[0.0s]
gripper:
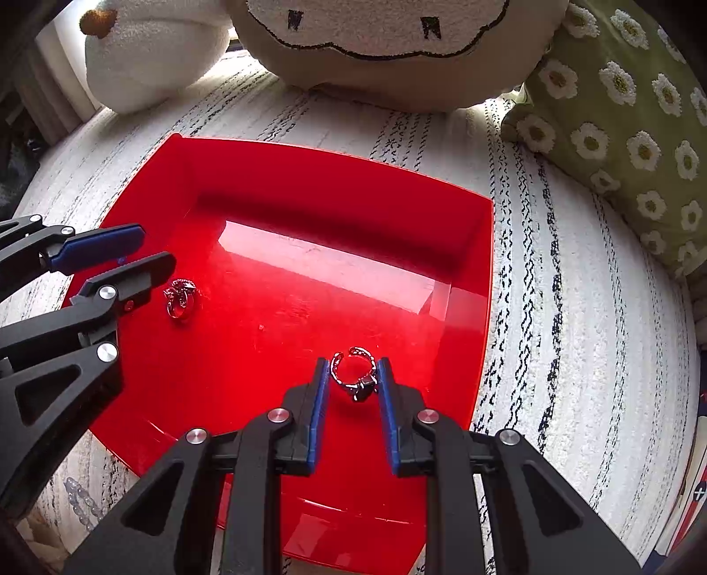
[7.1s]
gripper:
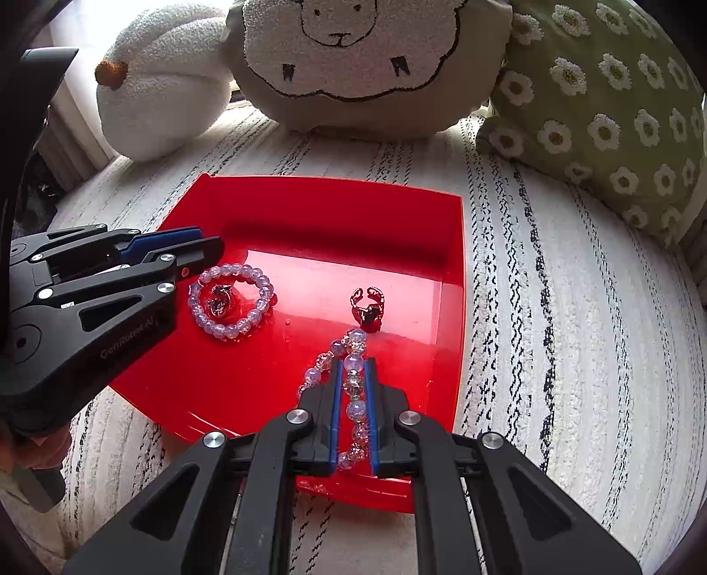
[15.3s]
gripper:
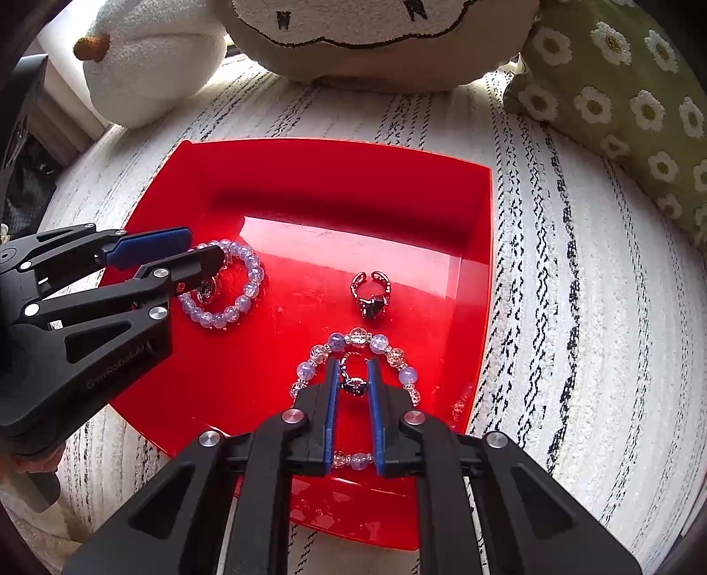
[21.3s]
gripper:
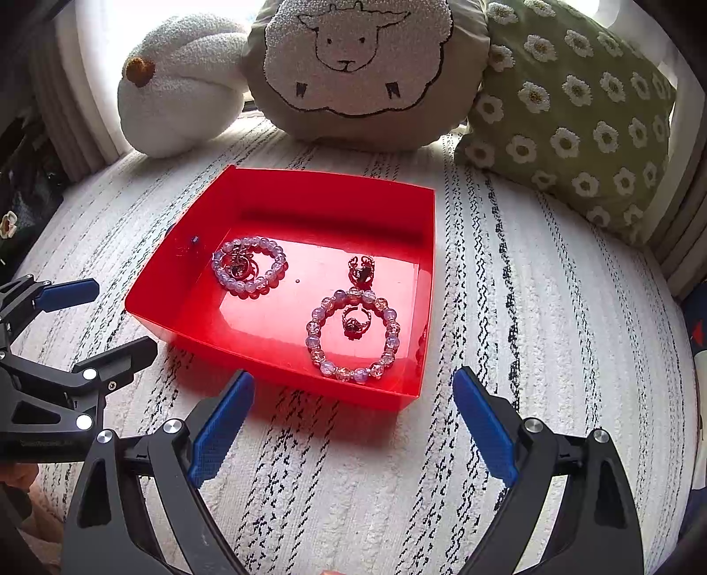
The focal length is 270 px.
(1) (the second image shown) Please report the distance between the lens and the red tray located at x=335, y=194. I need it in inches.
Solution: 7.1
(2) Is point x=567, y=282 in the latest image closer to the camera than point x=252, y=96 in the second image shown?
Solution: yes
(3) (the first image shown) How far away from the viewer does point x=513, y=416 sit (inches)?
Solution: 5.1
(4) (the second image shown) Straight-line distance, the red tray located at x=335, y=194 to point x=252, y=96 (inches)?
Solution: 9.8
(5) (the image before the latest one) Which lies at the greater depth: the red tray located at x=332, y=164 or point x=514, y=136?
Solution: point x=514, y=136
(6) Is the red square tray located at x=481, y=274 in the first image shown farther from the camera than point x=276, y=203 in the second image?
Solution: no
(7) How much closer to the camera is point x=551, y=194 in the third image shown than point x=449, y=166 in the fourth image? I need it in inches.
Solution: 6.9
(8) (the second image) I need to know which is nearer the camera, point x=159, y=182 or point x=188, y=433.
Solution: point x=188, y=433
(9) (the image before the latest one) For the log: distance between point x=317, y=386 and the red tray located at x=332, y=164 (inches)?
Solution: 4.7
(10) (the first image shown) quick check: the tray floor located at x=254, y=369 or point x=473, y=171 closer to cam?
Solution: tray floor located at x=254, y=369
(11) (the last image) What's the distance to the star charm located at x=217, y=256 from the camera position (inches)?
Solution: 9.0
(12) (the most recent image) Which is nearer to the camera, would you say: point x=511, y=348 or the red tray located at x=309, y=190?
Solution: point x=511, y=348
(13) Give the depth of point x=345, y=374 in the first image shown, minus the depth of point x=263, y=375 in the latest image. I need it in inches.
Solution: -0.8
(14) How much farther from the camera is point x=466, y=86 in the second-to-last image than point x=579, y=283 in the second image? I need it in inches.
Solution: 1.7
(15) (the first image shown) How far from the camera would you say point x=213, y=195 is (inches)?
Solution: 6.8
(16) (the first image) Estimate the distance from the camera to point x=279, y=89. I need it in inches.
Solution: 9.7
